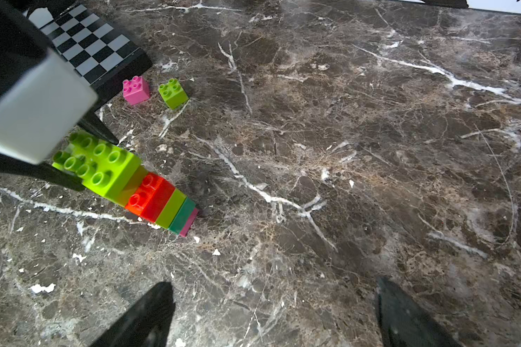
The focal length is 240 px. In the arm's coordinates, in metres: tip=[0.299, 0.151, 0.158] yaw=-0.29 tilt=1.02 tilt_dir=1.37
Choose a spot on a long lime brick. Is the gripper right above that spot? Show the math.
Long lime brick: at (102, 165)
Where the gripper would land: (296, 303)
Error right in the image ~ -0.122 m
Error up in the image ~ 0.073 m
Image right, in the arm's axes = (cos(yaw), sin(yaw)) = (cos(-0.29), sin(-0.29)) = (0.958, -0.286)
Image up, in the arm's axes = (-sin(yaw), cos(yaw)) = (0.286, 0.958)
Move = error right * image right + error up * image up = -0.122 * (0.958, -0.286) + 0.073 * (0.286, 0.958) = (-0.096, 0.105) m
Goal = tip + move = (0.299, 0.151) + (-0.096, 0.105) = (0.203, 0.256) m
Length of the move = sqrt((-0.096)**2 + 0.105**2) = 0.142 m
Lined up (within 0.02 m)? 0.142 >= 0.02, so no
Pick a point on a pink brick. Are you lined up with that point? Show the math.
Pink brick: at (136, 88)
Where the gripper would land: (296, 303)
Error right in the image ~ -0.234 m
Error up in the image ~ 0.266 m
Image right, in the arm's axes = (cos(yaw), sin(yaw)) = (cos(-0.29), sin(-0.29)) = (0.958, -0.286)
Image up, in the arm's axes = (-sin(yaw), cos(yaw)) = (0.286, 0.958)
Move = error right * image right + error up * image up = -0.234 * (0.958, -0.286) + 0.266 * (0.286, 0.958) = (-0.148, 0.322) m
Goal = tip + move = (0.299, 0.151) + (-0.148, 0.322) = (0.151, 0.473) m
Length of the move = sqrt((-0.148)**2 + 0.322**2) = 0.354 m
Lined up (within 0.02 m)? 0.354 >= 0.02, so no
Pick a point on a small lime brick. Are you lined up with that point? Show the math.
Small lime brick: at (174, 93)
Where the gripper would land: (296, 303)
Error right in the image ~ -0.169 m
Error up in the image ~ 0.250 m
Image right, in the arm's axes = (cos(yaw), sin(yaw)) = (cos(-0.29), sin(-0.29)) = (0.958, -0.286)
Image up, in the arm's axes = (-sin(yaw), cos(yaw)) = (0.286, 0.958)
Move = error right * image right + error up * image up = -0.169 * (0.958, -0.286) + 0.250 * (0.286, 0.958) = (-0.090, 0.288) m
Goal = tip + move = (0.299, 0.151) + (-0.090, 0.288) = (0.209, 0.439) m
Length of the move = sqrt((-0.090)**2 + 0.288**2) = 0.302 m
Lined up (within 0.02 m)? 0.302 >= 0.02, so no
